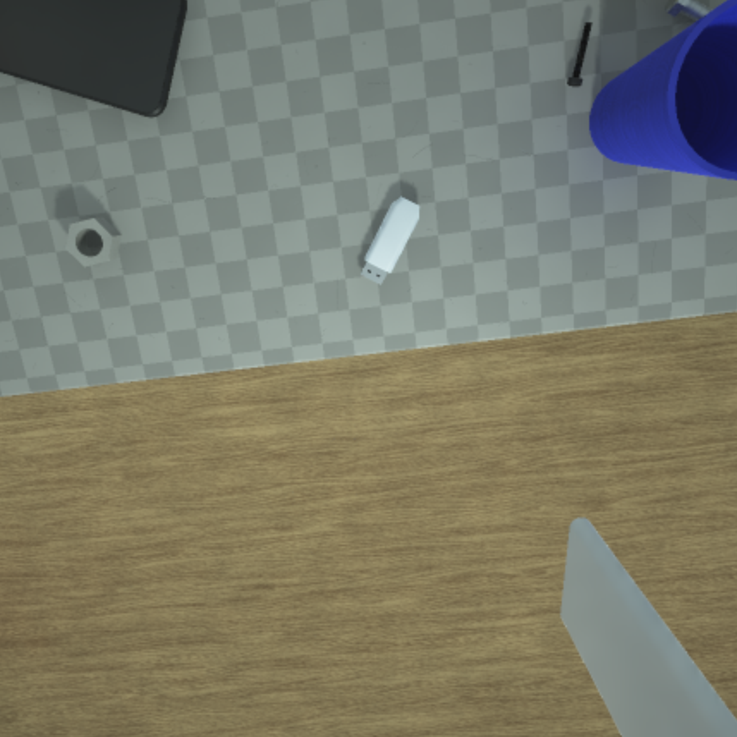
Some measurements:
Query: I'd like to know the distance between the plug at pixel <390, 239> and the cup at pixel <718, 93>.
Result: 0.178 m
Query: I'd like to know the distance between the bolt at pixel <579, 57> and the nut at pixel <81, 246>.
Result: 0.303 m
Query: I'd like to know the distance between point <718, 502> and the phone at pixel <43, 12>.
Result: 1.386 m
Query: I'd like to know the distance between point <591, 385> and point <275, 421>.
Result: 0.629 m
Query: I'd like to know the distance between point <50, 325> and point <303, 442>.
Result: 0.849 m
Query: I'd like to know the distance between point <351, 516> and point <456, 505>.
Result: 0.220 m
Query: farther from camera: the bolt at pixel <579, 57> or point <591, 385>?
Result: Point <591, 385>
Query: Which of point <351, 516> and the plug at pixel <390, 239> is at the greater distance from the camera?
Result: Point <351, 516>
